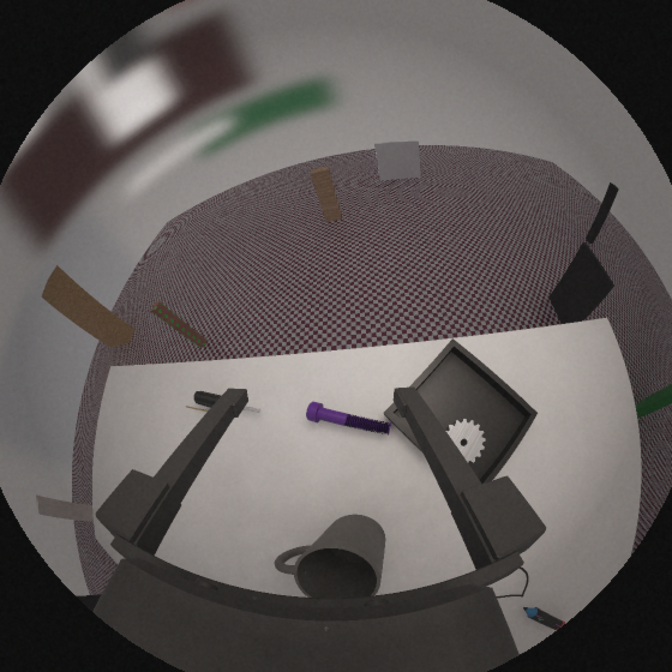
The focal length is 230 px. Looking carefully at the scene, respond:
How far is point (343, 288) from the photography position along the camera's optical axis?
5.160ft

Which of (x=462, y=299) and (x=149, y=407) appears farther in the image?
(x=462, y=299)

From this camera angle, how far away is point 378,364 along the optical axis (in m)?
0.292

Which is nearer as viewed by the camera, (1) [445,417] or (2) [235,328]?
(1) [445,417]

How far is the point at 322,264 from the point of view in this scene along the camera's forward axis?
1.746 metres

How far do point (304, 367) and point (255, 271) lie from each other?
1852 millimetres

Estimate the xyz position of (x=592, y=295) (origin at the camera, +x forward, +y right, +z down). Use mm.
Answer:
(695, 1461, -229)

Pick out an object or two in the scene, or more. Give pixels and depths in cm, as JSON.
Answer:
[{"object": "mug", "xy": [339, 564], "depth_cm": 16.3}, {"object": "screwdriver", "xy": [211, 399], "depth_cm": 30.0}, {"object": "bolt", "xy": [345, 419], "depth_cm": 24.8}, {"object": "gear", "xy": [468, 437], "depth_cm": 20.6}, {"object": "tray", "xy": [472, 400], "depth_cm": 23.7}]

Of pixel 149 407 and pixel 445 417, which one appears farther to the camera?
pixel 149 407

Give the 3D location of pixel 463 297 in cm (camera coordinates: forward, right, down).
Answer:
(132.2, 83.4, -25.5)

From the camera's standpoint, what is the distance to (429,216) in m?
1.784

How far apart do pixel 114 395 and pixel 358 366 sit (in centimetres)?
64.7

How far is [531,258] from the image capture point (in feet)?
4.361

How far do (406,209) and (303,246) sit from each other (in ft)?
3.461

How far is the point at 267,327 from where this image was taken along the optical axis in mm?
1569

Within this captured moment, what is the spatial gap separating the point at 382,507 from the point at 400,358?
0.615ft

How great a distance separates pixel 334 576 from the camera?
137 mm

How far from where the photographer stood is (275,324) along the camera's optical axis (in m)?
1.561
